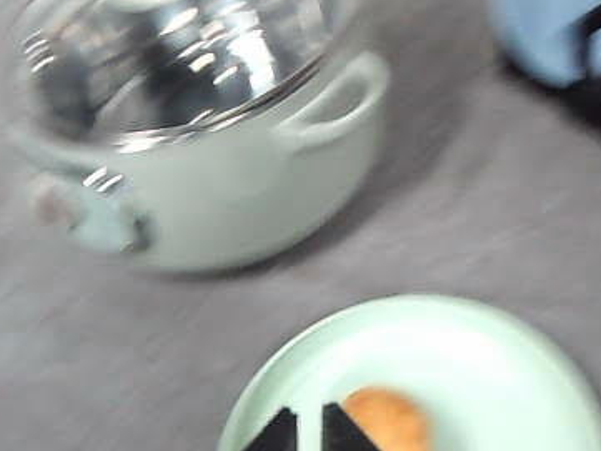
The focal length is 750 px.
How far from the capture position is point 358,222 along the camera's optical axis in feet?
1.75

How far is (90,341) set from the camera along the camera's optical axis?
0.51 meters

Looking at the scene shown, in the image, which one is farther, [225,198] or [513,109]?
[513,109]

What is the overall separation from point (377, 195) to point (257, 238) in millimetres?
110

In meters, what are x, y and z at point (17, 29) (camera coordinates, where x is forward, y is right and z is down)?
(0.511, -0.189, -0.131)

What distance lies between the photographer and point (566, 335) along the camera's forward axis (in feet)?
1.45

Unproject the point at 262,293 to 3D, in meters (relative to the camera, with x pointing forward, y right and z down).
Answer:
(0.508, -0.026, 0.046)

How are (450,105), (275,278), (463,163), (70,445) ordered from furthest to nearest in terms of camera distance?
(450,105)
(463,163)
(275,278)
(70,445)

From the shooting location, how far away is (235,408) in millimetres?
427

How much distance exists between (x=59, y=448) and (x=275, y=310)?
15.9 centimetres

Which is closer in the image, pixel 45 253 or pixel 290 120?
pixel 290 120

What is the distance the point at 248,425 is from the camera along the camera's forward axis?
42.6 centimetres

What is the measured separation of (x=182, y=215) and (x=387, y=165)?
17.8 cm

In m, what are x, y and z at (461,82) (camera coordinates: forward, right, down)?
(0.605, 0.129, -0.114)

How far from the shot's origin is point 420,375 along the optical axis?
436mm

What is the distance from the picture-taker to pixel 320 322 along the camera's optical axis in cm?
48.4

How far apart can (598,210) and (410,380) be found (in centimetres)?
17.6

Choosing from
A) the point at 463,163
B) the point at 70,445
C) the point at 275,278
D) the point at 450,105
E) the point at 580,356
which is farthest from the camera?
the point at 450,105

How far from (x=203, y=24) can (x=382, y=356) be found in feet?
0.95

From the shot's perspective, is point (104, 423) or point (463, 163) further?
point (463, 163)

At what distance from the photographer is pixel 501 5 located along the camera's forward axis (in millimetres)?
500

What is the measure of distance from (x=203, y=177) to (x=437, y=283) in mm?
166

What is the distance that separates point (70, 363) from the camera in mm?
503
